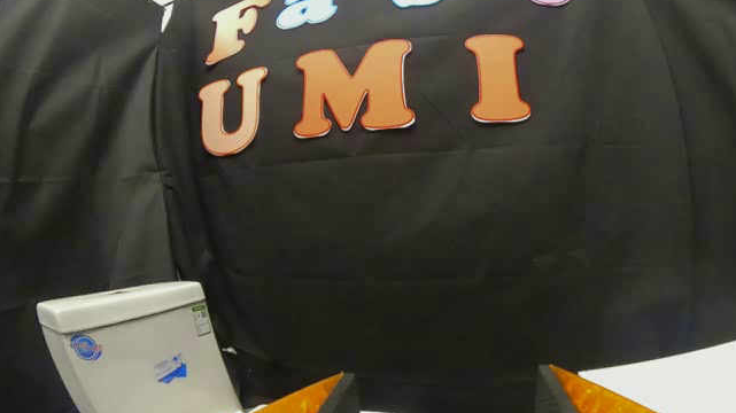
<question>distance from camera to the spot at x=196, y=367 in metres?</question>
<answer>The camera's distance to the spot at x=196, y=367 comes out to 0.679 m.</answer>
<question>Which has the lower depth value, the spot at x=336, y=286 or the spot at x=525, y=201?</question>
<answer>Of the spot at x=336, y=286 and the spot at x=525, y=201, the lower depth value goes to the spot at x=525, y=201.</answer>
<question>need distance the spot at x=336, y=286 to the spot at x=525, y=201
I need it in metres.</question>
<answer>As the crow flies, the spot at x=336, y=286 to the spot at x=525, y=201 is 0.679 m.</answer>
<question>Can you tell if the spot at x=606, y=310 is closer to the camera than the spot at x=347, y=132? (yes/no)</question>
<answer>Yes.</answer>
<question>How far is the spot at x=461, y=383 to the spot at x=196, y=367 in metres?</question>
<answer>Between the spot at x=461, y=383 and the spot at x=196, y=367, the distance is 0.825 m.</answer>
